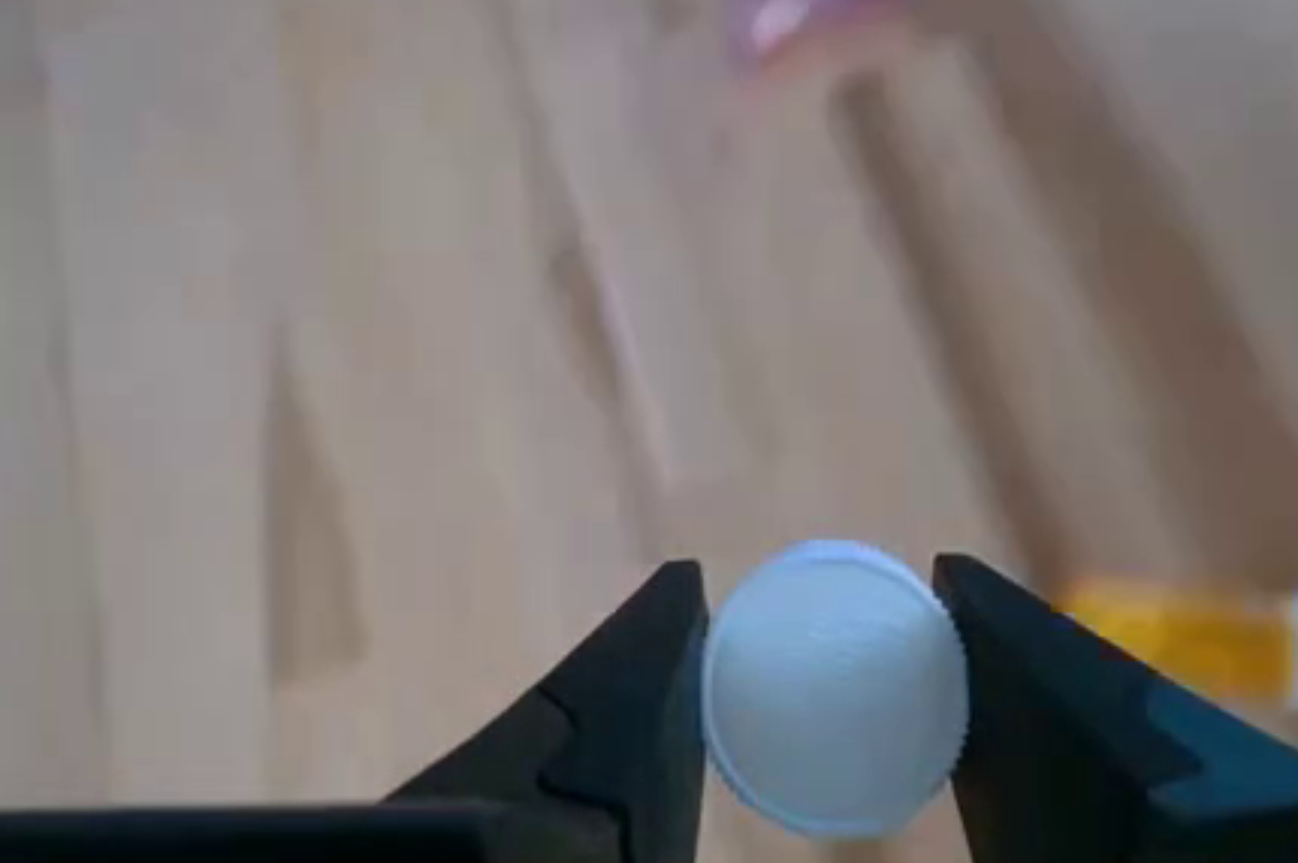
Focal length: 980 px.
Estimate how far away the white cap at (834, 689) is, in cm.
8.6
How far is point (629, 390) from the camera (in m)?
0.29
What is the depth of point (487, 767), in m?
0.06
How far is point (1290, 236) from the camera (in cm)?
28.4
